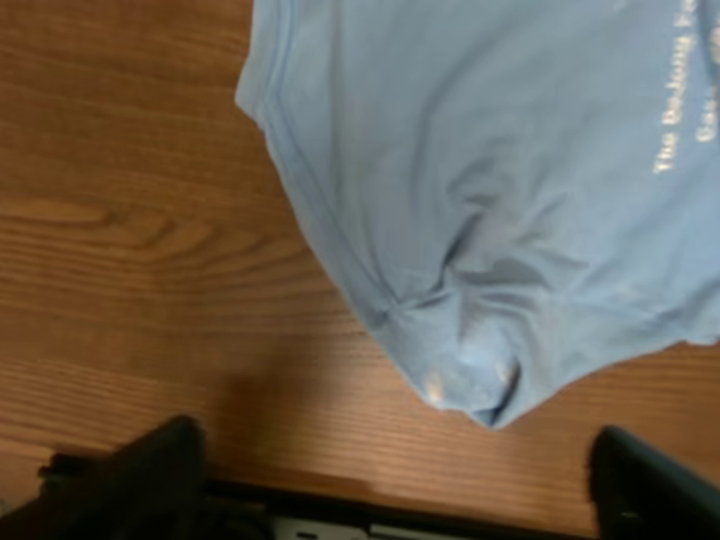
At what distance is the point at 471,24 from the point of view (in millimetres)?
250

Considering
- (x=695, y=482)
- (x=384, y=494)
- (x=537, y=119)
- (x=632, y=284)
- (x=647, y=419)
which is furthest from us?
(x=384, y=494)

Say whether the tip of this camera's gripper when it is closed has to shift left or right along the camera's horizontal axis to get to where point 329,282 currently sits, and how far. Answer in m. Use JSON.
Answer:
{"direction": "left", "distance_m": 0.026}

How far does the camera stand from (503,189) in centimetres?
27.8

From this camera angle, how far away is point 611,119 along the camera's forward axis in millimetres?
256

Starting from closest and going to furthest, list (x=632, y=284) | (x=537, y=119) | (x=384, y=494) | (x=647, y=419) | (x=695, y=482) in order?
1. (x=695, y=482)
2. (x=537, y=119)
3. (x=632, y=284)
4. (x=647, y=419)
5. (x=384, y=494)

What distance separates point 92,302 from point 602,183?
1.098ft

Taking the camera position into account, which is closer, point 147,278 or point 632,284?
point 632,284

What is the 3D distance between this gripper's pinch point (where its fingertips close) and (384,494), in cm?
30.9

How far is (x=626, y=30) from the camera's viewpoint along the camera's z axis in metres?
0.240

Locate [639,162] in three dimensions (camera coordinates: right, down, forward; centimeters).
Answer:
(15.8, -6.0, 26.1)

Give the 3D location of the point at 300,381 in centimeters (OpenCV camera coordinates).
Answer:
(-4.1, 7.8, 34.4)

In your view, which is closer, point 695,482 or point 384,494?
point 695,482

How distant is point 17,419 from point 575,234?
0.425 meters

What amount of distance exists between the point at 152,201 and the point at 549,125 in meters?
0.240

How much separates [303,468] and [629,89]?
1.092 feet

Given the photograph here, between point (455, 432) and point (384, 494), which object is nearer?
point (455, 432)

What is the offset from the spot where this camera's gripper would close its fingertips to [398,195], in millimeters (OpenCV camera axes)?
(16, -78, 192)

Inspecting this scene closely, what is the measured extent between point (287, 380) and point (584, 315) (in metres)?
0.204

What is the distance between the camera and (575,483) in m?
0.345

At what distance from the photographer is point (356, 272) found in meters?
0.305

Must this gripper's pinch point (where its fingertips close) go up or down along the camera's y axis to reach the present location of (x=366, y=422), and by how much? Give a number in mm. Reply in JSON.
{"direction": "down", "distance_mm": 75}

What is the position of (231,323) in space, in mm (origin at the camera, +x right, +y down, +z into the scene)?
(-85, 36, 334)

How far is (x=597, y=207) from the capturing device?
0.274m

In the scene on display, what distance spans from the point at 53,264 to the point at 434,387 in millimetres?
265

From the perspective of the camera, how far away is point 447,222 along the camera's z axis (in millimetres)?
289

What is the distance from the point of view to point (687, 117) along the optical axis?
24.9 centimetres
